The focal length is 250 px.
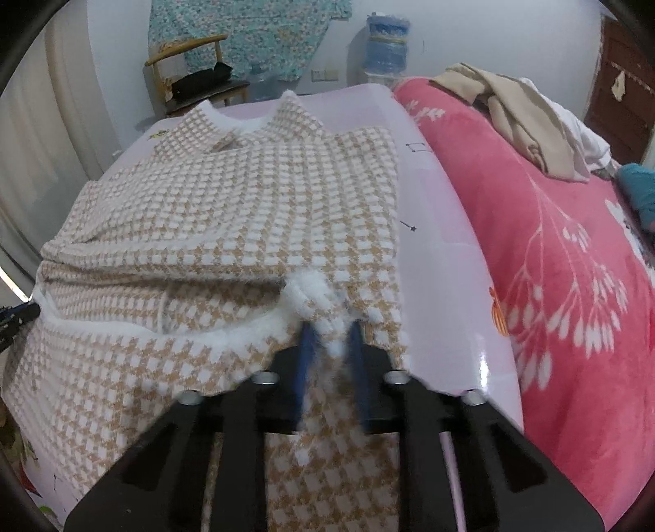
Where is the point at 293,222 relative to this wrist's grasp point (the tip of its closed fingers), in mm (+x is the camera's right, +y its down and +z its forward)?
(-22, -65, 16)

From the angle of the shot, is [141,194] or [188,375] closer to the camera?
[188,375]

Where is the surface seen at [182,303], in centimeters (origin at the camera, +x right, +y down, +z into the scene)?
(-8.8, 1.9, 13.2)

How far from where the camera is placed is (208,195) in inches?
6.73

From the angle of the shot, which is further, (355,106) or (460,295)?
(355,106)

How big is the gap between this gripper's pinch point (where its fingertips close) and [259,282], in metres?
0.049

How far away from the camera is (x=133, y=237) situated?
0.142 meters

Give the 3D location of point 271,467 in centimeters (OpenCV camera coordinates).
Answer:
(-2.5, 8.5, 8.4)

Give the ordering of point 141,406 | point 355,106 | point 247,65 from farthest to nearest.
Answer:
point 247,65 → point 355,106 → point 141,406

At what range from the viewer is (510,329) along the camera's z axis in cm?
13.1

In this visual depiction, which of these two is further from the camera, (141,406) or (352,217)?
(352,217)

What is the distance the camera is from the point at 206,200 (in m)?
0.168

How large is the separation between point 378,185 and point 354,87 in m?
0.375

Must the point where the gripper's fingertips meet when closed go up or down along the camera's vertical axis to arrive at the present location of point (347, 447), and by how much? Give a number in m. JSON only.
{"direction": "down", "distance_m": 0.038}

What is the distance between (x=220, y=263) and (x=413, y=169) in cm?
17.2

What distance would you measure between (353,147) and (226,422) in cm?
20.5

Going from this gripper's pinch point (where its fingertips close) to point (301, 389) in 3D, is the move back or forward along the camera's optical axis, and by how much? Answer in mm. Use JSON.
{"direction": "back", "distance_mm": 55}

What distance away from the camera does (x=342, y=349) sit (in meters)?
0.103

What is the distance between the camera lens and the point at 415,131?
0.838 ft

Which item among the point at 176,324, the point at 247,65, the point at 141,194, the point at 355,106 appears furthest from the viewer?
the point at 247,65

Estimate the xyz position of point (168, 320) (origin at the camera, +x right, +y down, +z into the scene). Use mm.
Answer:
(-94, 29, 125)

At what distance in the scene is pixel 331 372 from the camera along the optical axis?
0.105m

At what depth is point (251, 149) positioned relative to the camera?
0.661ft

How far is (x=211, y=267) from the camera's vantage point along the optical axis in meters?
0.122

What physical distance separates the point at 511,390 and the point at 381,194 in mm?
143

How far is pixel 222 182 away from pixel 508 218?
22.9 cm

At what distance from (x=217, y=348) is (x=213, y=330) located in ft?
0.046
